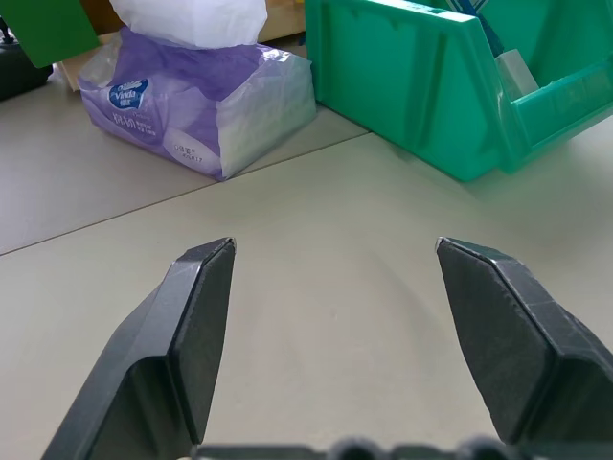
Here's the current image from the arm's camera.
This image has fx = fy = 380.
How far off is the surface at (340, 164) from whoever took this picture?
Close to 0.227m.
How far off is the surface at (478, 93) from whoever took this picture?
Close to 0.164m.
How far off is the surface at (158, 66) from whoever took this picture?
Close to 0.230m.
